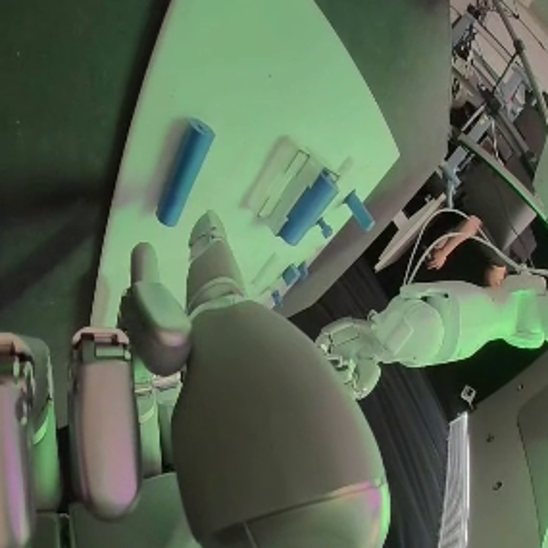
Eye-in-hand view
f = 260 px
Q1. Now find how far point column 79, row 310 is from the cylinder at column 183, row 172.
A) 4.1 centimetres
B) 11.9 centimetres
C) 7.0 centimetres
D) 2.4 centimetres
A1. B) 11.9 centimetres

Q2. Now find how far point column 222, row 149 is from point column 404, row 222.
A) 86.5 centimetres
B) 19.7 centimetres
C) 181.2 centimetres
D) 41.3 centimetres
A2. C) 181.2 centimetres

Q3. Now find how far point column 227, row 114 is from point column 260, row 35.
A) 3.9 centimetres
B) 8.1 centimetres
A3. A) 3.9 centimetres

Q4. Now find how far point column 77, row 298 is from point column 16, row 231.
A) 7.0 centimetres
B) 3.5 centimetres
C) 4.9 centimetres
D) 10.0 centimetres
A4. A) 7.0 centimetres

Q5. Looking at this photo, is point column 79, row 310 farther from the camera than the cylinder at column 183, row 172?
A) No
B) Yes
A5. B) Yes

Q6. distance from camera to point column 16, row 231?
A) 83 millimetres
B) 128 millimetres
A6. A) 83 millimetres

